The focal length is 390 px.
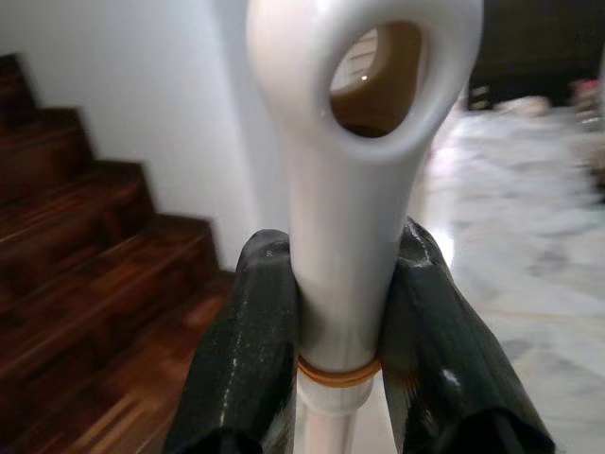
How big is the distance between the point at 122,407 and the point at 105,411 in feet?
0.12

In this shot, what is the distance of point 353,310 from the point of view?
75 millimetres

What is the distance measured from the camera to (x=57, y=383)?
2.780 ft

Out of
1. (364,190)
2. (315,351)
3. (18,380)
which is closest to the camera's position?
(364,190)

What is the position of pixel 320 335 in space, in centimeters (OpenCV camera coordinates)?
(0.3, 2.3, 8.1)

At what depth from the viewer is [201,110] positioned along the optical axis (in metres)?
0.90

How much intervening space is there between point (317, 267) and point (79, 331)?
3.189ft

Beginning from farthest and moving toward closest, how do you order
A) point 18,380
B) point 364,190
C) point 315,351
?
1. point 18,380
2. point 315,351
3. point 364,190

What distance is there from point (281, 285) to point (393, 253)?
22 millimetres

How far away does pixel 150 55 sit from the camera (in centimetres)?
90.5

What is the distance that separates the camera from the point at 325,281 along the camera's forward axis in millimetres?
73

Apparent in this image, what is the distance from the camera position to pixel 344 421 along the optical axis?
112mm

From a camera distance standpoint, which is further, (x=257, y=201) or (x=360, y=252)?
(x=257, y=201)

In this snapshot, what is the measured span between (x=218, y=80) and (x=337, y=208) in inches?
34.10

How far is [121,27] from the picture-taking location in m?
0.91

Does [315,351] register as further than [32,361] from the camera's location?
No

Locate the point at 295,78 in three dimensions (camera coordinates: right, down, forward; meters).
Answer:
(-0.002, -0.024, 0.062)

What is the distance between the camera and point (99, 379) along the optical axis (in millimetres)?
900

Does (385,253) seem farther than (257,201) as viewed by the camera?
No

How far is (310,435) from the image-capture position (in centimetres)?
11.8

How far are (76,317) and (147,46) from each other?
0.65 m

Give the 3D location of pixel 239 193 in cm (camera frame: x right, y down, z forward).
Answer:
(-16.3, -8.0, 95.3)

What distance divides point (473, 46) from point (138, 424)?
0.94 m
